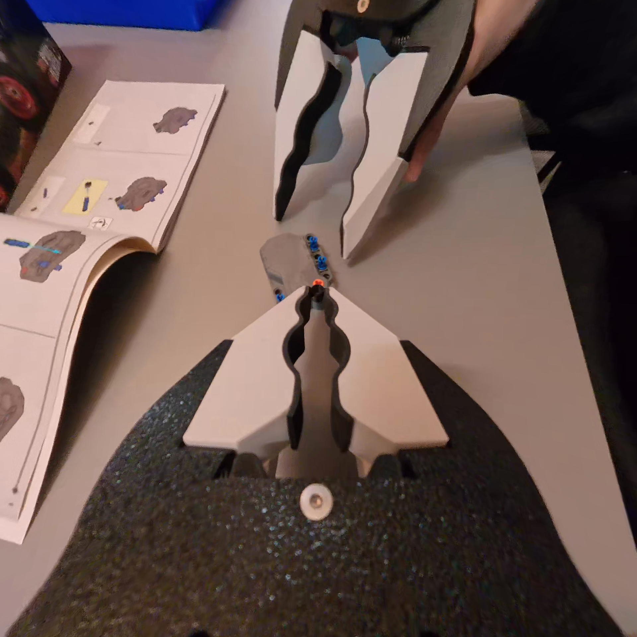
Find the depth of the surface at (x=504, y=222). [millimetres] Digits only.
202

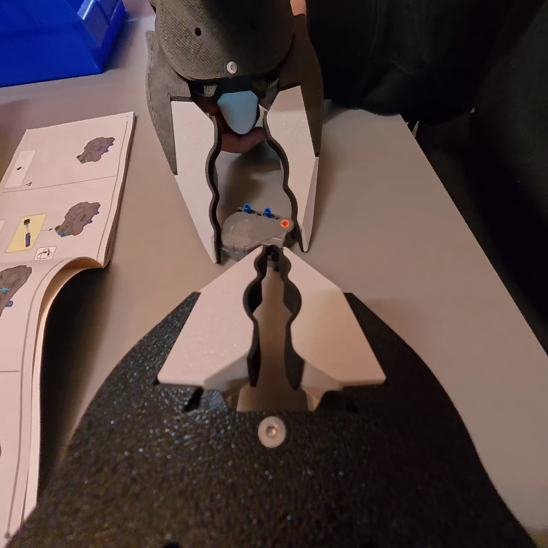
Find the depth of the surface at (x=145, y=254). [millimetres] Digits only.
189

